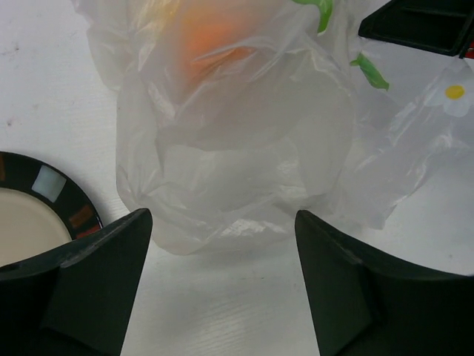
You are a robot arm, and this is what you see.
<question>Along the direction of approach, how far does the black-rimmed plate at [45, 181] lie ahead of the tips?</question>
<answer>0.084 metres</answer>
<question>Left or right of the gripper: the black-rimmed plate at [45, 181]?</question>
<answer>Left</answer>
